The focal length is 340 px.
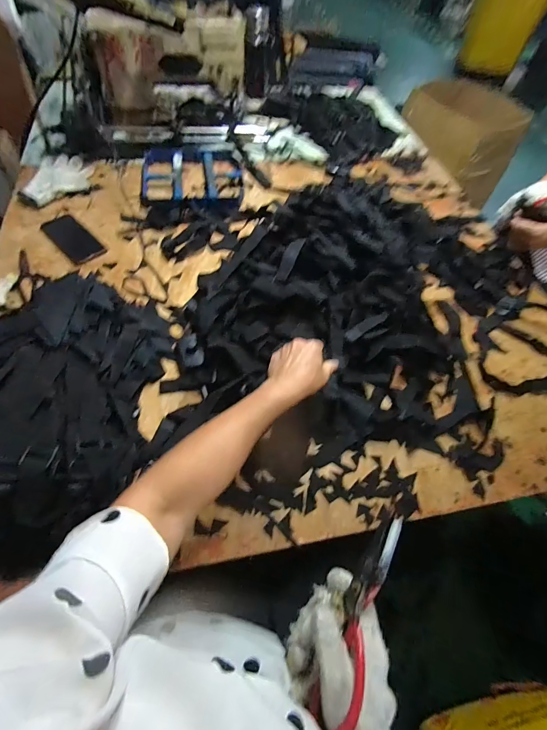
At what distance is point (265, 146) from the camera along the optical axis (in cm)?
105.7

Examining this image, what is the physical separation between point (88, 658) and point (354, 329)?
1.677 feet

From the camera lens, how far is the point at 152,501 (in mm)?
312

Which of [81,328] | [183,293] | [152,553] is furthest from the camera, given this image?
[183,293]

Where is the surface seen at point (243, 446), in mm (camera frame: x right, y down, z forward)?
(-34, 91, 379)

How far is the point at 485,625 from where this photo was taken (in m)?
1.061

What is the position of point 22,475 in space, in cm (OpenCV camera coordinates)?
(-28.8, 12.7, 38.7)

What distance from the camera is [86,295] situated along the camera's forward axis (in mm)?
519

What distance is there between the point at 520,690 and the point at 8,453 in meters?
1.347

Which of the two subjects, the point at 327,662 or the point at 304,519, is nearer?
the point at 327,662

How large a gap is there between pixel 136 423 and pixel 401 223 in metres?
0.757

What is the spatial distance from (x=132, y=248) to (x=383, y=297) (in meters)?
0.570

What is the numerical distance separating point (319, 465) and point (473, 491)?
9.97 inches

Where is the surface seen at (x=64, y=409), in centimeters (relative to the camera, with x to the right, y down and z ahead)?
(-27.3, 5.8, 44.1)

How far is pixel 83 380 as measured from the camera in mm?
464

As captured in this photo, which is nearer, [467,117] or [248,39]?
[248,39]

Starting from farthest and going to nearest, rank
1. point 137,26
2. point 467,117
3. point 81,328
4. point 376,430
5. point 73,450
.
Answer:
1. point 467,117
2. point 137,26
3. point 376,430
4. point 81,328
5. point 73,450

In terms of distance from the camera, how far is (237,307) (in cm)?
57.9

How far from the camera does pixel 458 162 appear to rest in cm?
178.7

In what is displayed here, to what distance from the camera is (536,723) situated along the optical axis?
2.473 feet

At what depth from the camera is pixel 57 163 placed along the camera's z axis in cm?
91.5

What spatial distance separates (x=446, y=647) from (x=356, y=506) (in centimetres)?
92.4

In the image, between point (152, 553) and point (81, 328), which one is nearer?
point (152, 553)
